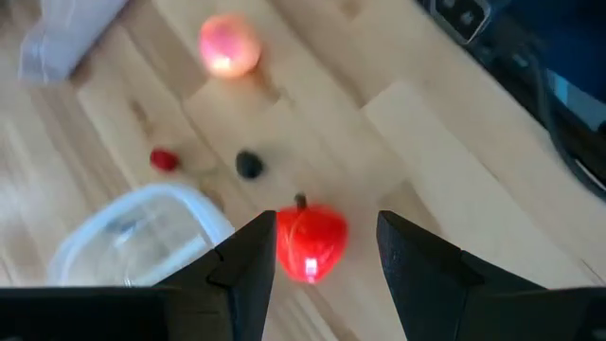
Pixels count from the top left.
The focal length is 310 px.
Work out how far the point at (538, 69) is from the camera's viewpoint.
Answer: 22.7 centimetres
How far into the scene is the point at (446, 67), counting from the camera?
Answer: 24.8 centimetres
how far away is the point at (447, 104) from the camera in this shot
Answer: 24.5 centimetres
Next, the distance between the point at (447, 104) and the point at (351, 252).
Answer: 14.2 centimetres
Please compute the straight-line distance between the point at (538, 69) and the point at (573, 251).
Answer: 13.5 centimetres
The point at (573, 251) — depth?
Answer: 21.5 centimetres
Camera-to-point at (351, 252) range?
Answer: 24.9 centimetres
